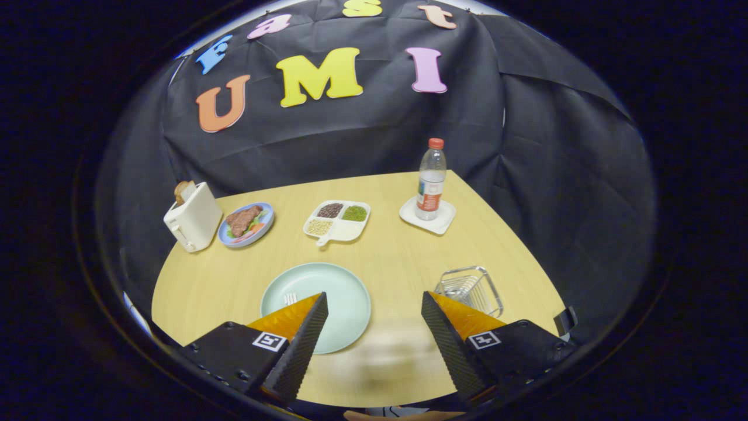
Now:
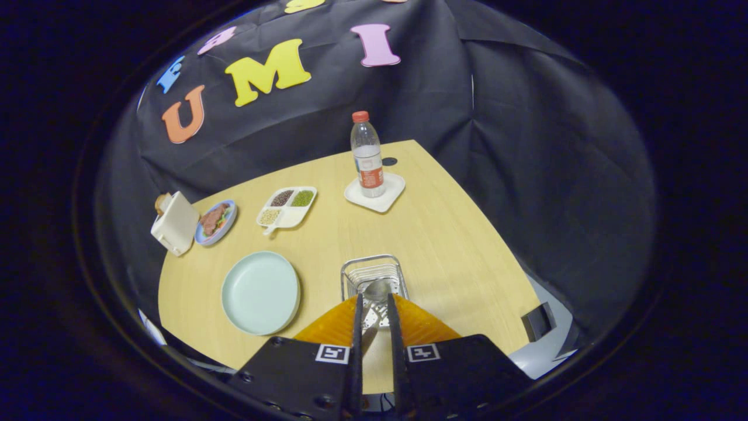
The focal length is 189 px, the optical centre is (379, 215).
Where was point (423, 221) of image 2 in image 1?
[475, 244]
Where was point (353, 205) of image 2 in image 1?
[410, 225]
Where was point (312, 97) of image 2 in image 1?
[361, 112]
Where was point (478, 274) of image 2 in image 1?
[521, 287]
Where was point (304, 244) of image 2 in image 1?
[363, 259]
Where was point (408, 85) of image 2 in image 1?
[448, 115]
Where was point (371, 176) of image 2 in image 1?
[433, 200]
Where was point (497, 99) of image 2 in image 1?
[525, 137]
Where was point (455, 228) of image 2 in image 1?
[500, 251]
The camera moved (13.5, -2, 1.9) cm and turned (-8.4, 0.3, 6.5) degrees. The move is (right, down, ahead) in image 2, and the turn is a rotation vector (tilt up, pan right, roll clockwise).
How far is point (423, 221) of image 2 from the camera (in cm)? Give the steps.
In image 1: (475, 244)
Lens distortion: too large to triangulate
Estimated depth ≈ 38.5 cm
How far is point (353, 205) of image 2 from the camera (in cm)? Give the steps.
In image 1: (410, 225)
Lens distortion: small
Without the rotation = (410, 225) rotated by (8.4, -0.3, -6.5) degrees = (408, 194)
Disparity in x = 408 − 353 = 55 px
Pixels from centre = 408 − 379 = 29 px
Depth = (focal length × move right − pixels from centre × move ahead) / disparity = (189 × 13.5 − 29 × 1.9) / 55 = (2551.5 − 55.1) / 55 = 2496.4 / 55 = 45.4 cm
